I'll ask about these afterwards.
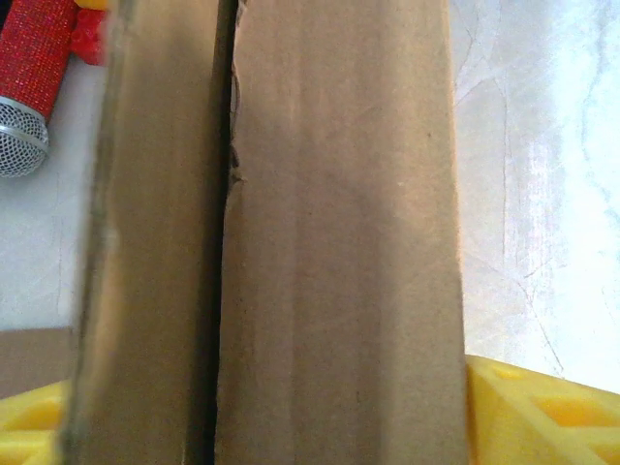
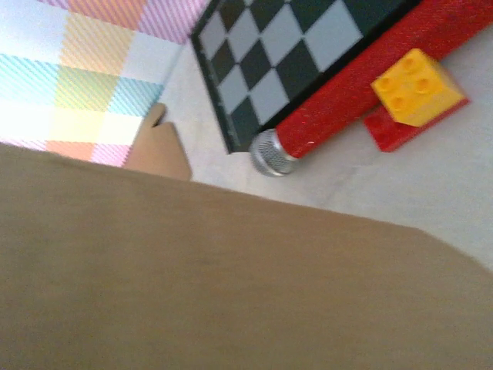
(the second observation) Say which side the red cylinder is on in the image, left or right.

right

